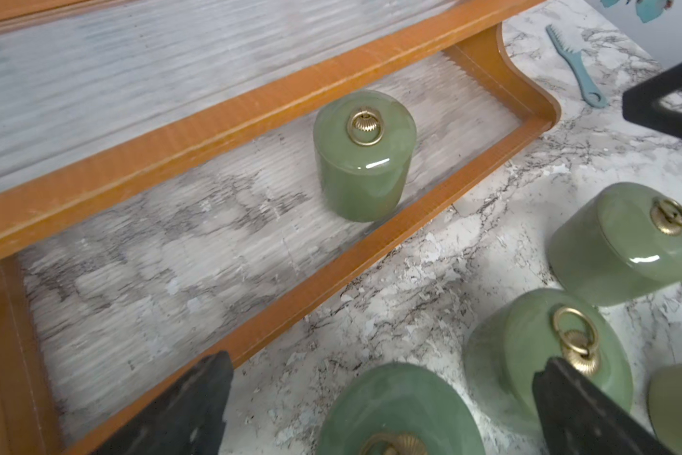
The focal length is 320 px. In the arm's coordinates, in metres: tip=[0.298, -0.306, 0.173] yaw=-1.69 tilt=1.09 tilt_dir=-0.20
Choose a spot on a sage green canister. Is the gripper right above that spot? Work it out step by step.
Sage green canister: at (624, 248)
Where the gripper would land: (359, 391)
Error right in the picture ≈ 0.178 m
Error up in the picture ≈ 0.078 m
Picture right, in the arm's axes = (cos(yaw), sin(yaw)) = (cos(-1.69), sin(-1.69)) = (-0.119, -0.993)
Picture up, in the arm's axes = (-sin(yaw), cos(yaw)) = (0.993, -0.119)
Move = error right * picture right + error up * picture up = 0.178 * (-0.119, -0.993) + 0.078 * (0.993, -0.119) = (0.056, -0.186) m
Target = tip + move = (0.298, -0.306) + (0.056, -0.186) = (0.354, -0.492) m
Length of the move = sqrt(0.056^2 + (-0.186)^2) = 0.194 m
Lined up (within 0.02 m)? 0.194 >= 0.02, so no
